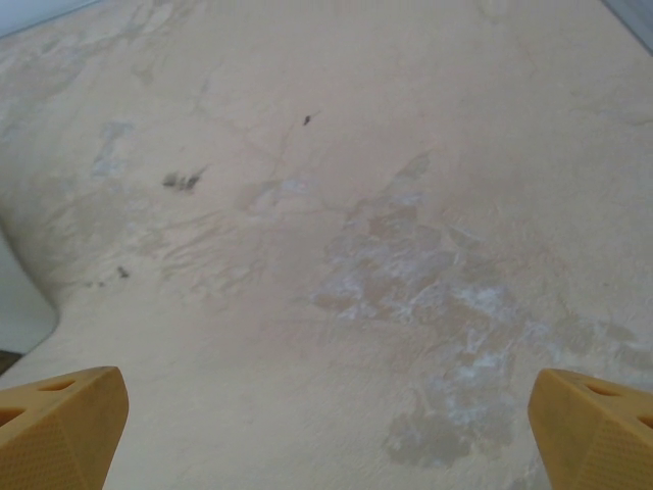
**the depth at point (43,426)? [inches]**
2.7in, roughly.

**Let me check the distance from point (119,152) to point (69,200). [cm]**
Close to 5.2cm.

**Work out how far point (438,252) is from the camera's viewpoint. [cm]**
Roughly 22.3cm.

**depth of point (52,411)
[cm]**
Estimated at 7.2cm.

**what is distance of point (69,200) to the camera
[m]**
0.303m, roughly.

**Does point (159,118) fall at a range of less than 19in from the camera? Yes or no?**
yes

